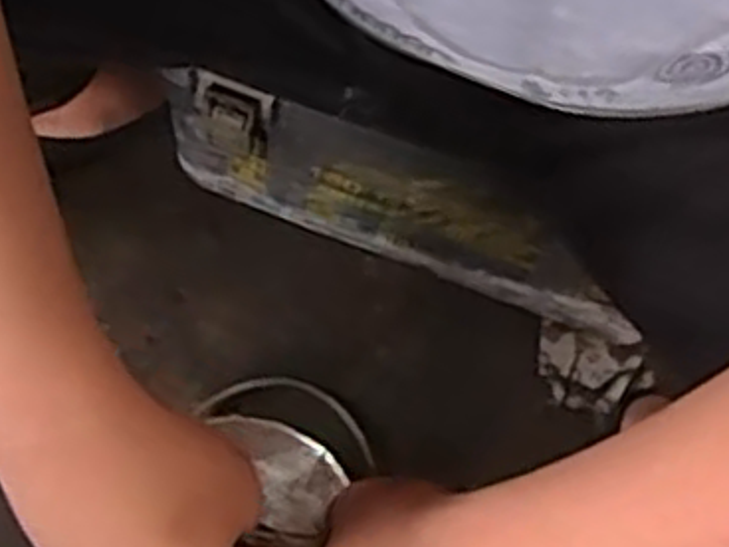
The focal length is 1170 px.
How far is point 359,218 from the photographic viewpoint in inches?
31.25

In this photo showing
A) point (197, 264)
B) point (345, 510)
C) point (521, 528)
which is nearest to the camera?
point (521, 528)

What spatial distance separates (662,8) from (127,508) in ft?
0.75

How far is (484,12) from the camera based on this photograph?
15.96 inches

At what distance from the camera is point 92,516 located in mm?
381

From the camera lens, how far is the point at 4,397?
0.36 metres

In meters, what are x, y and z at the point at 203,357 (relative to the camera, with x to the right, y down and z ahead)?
(-0.116, 0.060, 0.826)

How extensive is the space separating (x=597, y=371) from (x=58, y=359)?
0.54m

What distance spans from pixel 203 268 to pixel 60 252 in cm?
46.4

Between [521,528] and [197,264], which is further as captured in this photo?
[197,264]

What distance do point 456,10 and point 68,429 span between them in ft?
0.63

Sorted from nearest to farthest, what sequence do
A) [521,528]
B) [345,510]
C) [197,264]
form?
[521,528] → [345,510] → [197,264]

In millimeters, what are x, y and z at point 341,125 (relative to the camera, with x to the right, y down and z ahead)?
(-14, -82, 664)

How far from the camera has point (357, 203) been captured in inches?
30.13

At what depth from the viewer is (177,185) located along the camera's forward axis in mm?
849

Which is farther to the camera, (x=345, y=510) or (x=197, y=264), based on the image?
(x=197, y=264)

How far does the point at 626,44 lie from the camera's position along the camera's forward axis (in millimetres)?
394

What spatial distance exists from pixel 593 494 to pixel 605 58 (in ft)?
0.48

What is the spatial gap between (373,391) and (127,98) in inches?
10.39

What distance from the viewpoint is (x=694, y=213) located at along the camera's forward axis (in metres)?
0.48

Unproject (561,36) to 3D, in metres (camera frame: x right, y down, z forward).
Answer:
(0.064, -0.078, 0.404)

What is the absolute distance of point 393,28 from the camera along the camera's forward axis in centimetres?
43.9
